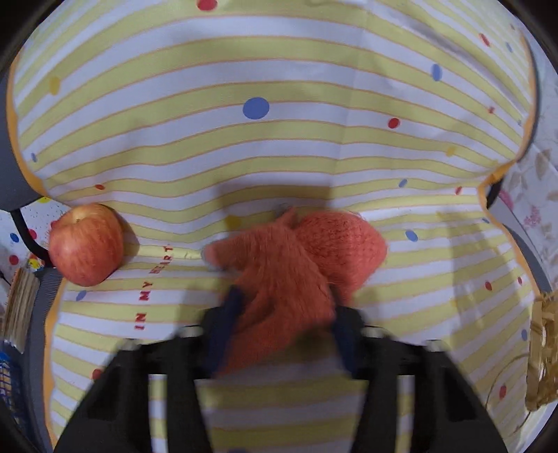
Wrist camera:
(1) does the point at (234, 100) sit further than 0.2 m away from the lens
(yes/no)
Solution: no
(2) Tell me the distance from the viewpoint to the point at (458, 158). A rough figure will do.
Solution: Roughly 0.16 m.
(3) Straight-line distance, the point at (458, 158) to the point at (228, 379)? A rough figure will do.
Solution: I'd say 0.27 m.
